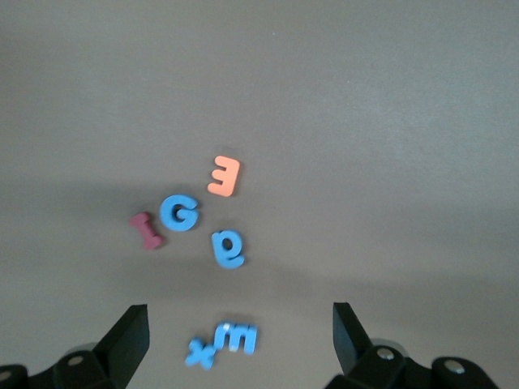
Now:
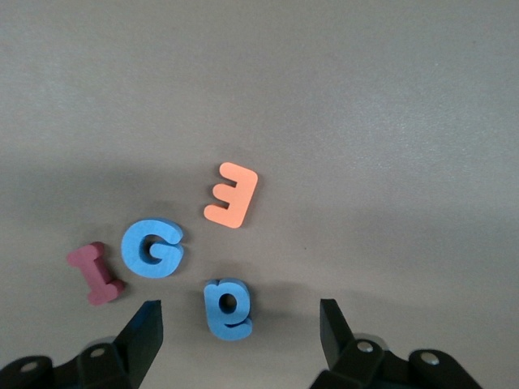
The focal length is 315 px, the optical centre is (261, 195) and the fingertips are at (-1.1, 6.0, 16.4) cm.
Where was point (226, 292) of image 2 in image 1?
[225, 237]
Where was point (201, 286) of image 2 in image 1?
[210, 234]
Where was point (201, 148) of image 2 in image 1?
[202, 145]
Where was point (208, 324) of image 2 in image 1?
[215, 258]
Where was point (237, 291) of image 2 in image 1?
[232, 237]
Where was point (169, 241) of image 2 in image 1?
[188, 207]
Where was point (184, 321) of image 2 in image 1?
[201, 258]
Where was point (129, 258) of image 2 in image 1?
[165, 219]
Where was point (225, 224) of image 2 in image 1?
[221, 194]
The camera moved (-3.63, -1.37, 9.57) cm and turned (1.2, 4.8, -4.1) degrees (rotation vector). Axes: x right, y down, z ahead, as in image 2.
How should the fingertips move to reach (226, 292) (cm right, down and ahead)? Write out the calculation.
Same point in image 1: (225, 237)
Lens distortion: small
Without the rotation = (225, 237) rotated by (-1.2, -4.8, 4.1) degrees = (195, 241)
Disparity in y = 241 - 292 = -51 px
Pixels from centre = 241 - 195 = 46 px
Depth = (focal length * move down - pixels from centre * move ahead) / disparity = (315 * (-1.37) - 46 * 9.57) / (-51) = (-431.55 - 440.22) / (-51) = -871.77 / (-51) = 17.1 cm
Right of the camera = (x - centre x) * depth / focal length = (226 - 261) * 17.1 / 315 = -1.9 cm
Down from the camera = (y - centre y) * depth / focal length = (292 - 195) * 17.1 / 315 = 5.3 cm
From the fingertips = (right, down, depth) - fingertips = (-1.9, 5.3, 17.1) - (-1.1, 6.0, 16.4) = (-0.8, -0.7, 0.7) cm
Would closing now pinch that exact spot? maybe
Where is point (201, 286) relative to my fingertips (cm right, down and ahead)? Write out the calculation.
Same point in image 1: (210, 234)
Lens distortion: small
Without the rotation = (210, 234) rotated by (-1.2, -4.8, 4.1) degrees = (179, 237)
Disparity in y = 237 - 286 = -49 px
Pixels from centre = 237 - 195 = 42 px
Depth = (focal length * move down - pixels from centre * move ahead) / disparity = (315 * (-1.37) - 42 * 9.57) / (-49) = (-431.55 - 401.94) / (-49) = -833.49 / (-49) = 17.0 cm
Right of the camera = (x - centre x) * depth / focal length = (201 - 261) * 17.0 / 315 = -3.2 cm
Down from the camera = (y - centre y) * depth / focal length = (286 - 195) * 17.0 / 315 = 4.9 cm
From the fingertips = (right, down, depth) - fingertips = (-3.2, 4.9, 17.0) - (-1.1, 6.0, 16.4) = (-2.1, -1.1, 0.6) cm
Would closing now pinch that exact spot? maybe
